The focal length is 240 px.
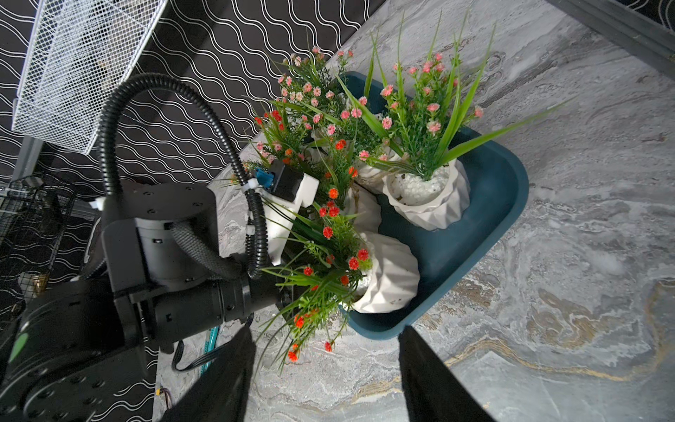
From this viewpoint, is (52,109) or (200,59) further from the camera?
(200,59)

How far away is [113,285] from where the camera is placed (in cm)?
17.2

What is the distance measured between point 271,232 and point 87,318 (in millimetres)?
144

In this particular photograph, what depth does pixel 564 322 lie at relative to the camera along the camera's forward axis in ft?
0.74

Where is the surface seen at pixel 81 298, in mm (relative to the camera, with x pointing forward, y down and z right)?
(180, 65, -189)

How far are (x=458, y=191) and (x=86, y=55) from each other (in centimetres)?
58.1

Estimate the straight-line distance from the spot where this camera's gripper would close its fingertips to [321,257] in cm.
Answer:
14.1

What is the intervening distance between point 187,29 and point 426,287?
2.059 ft

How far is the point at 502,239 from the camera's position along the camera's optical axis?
0.892ft

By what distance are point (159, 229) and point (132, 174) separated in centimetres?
74.8

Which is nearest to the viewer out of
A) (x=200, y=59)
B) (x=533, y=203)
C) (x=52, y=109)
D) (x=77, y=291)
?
(x=77, y=291)

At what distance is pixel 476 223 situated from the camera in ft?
0.96

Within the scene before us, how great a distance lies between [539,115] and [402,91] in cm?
18.9

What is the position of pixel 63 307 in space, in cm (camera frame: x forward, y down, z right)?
(17.1, 6.8, -19.1)

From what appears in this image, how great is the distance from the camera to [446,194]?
242 mm

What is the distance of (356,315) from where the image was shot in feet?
0.94

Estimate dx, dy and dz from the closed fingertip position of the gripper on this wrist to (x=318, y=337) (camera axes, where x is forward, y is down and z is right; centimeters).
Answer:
(29.0, 14.7, -1.7)

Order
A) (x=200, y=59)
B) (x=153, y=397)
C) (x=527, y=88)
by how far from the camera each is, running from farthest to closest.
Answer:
1. (x=153, y=397)
2. (x=200, y=59)
3. (x=527, y=88)

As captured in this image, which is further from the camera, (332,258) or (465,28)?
(465,28)

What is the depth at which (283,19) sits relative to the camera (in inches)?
19.93

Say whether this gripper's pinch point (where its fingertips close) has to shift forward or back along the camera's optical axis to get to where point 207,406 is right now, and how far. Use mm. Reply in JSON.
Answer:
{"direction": "back", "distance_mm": 37}

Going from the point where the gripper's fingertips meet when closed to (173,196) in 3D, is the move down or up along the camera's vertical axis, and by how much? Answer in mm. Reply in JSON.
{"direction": "up", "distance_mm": 59}

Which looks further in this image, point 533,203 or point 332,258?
point 533,203

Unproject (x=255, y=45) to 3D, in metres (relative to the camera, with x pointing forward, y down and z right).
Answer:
(0.533, -0.340, -0.164)

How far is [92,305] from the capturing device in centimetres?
18.2

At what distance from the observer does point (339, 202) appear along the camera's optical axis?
0.877 feet

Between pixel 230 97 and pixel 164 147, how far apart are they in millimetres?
253
